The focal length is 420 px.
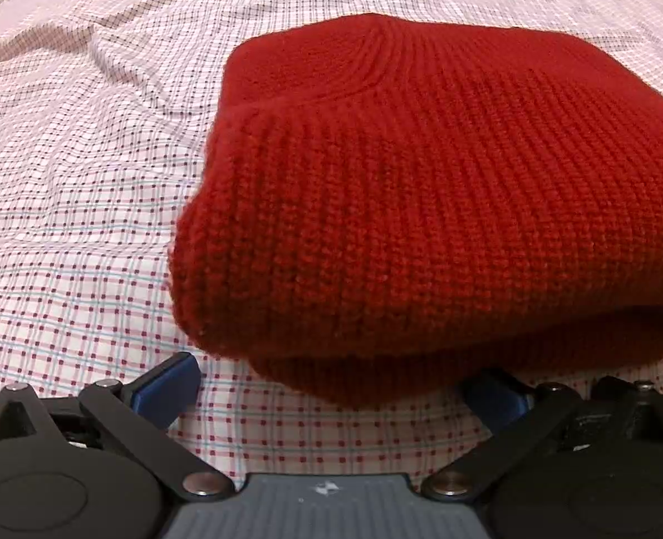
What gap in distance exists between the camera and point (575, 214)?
0.080m

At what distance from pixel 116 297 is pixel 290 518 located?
137mm

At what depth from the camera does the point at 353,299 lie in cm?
7.8

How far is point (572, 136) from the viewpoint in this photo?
92mm

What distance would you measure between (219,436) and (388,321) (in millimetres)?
86

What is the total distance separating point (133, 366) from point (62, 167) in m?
0.152

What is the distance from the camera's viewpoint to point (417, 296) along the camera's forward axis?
0.260 ft

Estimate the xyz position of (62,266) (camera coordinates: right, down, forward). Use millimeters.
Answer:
(-124, -1, 166)

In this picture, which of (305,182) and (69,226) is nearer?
(305,182)

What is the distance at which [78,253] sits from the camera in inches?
6.69

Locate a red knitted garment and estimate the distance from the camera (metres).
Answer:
(441,203), 0.086 metres

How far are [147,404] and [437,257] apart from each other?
0.082 meters

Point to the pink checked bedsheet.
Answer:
(52, 225)

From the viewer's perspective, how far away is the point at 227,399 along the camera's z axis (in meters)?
0.138

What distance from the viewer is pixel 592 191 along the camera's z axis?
0.082 meters

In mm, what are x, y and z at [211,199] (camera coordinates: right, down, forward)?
(-23, -13, 76)

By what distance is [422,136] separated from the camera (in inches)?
3.76

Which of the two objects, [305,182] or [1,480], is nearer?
[1,480]

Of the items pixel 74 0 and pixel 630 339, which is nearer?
pixel 630 339
